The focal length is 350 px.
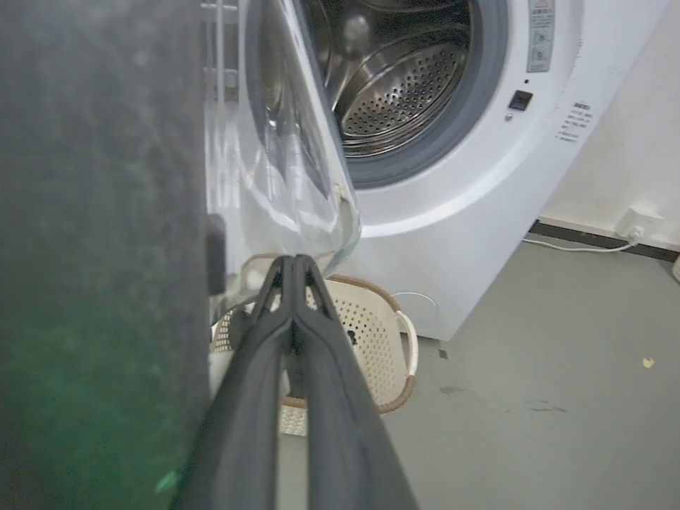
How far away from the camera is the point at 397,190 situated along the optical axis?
52.8cm

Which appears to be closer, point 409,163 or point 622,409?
point 409,163

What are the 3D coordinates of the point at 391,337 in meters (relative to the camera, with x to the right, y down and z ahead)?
(0.081, 0.134, 0.575)

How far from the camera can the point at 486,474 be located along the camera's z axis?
567 millimetres

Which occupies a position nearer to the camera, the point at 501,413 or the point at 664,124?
the point at 501,413

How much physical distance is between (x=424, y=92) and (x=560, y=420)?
0.635 metres

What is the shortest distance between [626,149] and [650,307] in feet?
1.447

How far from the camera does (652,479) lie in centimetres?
62.2

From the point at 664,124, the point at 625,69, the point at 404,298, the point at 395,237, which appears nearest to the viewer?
the point at 625,69

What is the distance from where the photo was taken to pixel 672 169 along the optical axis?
103.6 cm

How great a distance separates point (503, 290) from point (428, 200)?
0.523 m

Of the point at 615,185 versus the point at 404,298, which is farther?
the point at 615,185

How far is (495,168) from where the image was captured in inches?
19.50

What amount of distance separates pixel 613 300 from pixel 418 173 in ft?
2.730

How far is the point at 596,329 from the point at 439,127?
2.399 feet

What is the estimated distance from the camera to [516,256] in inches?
42.14

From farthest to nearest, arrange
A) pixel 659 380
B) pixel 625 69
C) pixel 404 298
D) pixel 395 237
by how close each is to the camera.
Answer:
pixel 659 380 → pixel 404 298 → pixel 395 237 → pixel 625 69

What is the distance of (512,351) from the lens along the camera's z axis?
0.782 metres

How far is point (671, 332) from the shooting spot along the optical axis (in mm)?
942

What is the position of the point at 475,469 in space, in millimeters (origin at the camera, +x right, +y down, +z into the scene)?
(213, 340, 570)

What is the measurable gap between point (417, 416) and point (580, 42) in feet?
1.889

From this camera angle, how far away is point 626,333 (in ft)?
2.959

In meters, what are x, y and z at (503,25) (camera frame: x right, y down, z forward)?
(0.184, -0.257, 0.393)
